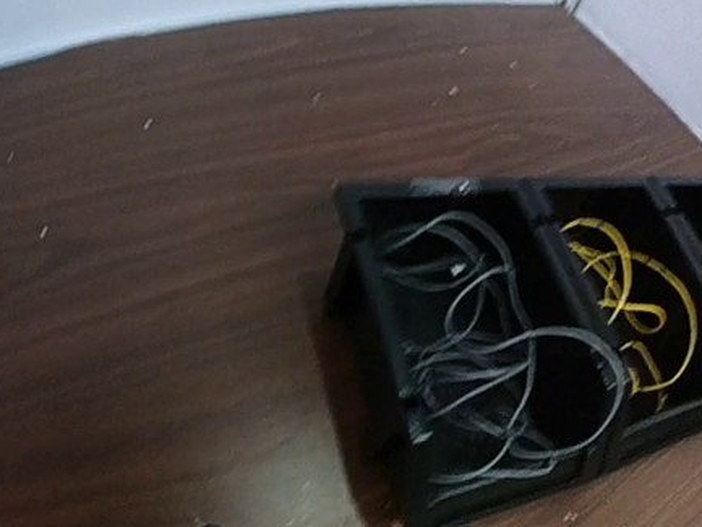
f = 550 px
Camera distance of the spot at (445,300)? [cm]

Maybe 35.4 centimetres.

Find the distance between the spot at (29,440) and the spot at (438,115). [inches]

They're about 16.0 inches apart.

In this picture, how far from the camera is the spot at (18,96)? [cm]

The camera is 39.0 centimetres from the spot at (18,96).

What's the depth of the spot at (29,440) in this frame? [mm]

Looks like 249 millimetres.

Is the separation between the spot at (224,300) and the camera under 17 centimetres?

nope

